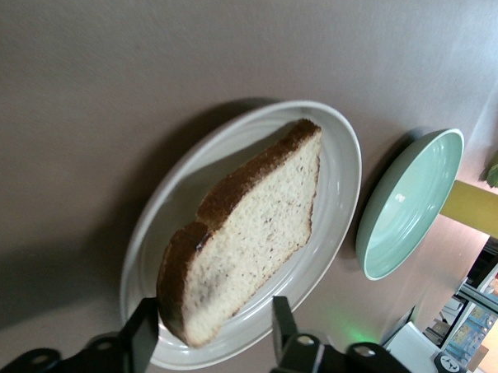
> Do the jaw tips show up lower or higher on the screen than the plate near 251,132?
The jaw tips are lower in the picture.
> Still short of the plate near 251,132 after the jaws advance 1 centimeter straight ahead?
yes
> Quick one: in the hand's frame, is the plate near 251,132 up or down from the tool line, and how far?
About 9.5 centimeters up.
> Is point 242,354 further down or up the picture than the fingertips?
Point 242,354 is further down in the picture.
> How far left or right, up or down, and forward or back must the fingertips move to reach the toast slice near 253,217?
Move the gripper 1.9 centimeters to the right, 4.7 centimeters up and 1.3 centimeters forward.
